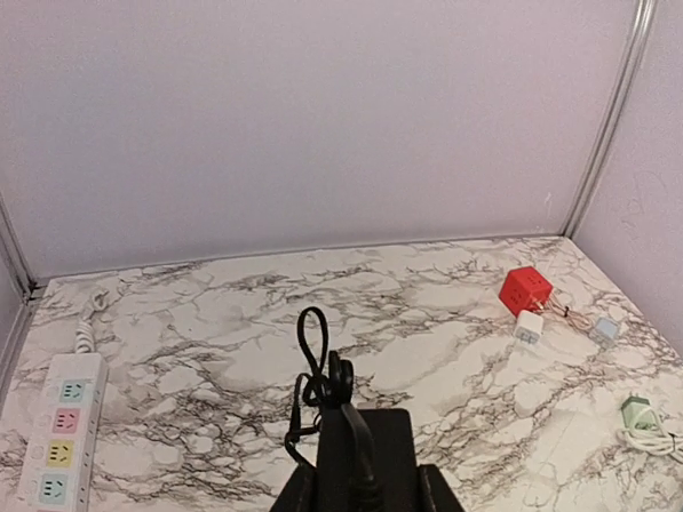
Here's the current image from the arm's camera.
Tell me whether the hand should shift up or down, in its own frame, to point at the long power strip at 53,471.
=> It's down in the gripper's frame.
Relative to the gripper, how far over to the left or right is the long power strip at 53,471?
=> About 0.324 m to the left.
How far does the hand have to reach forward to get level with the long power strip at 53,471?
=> Approx. 0.108 m.
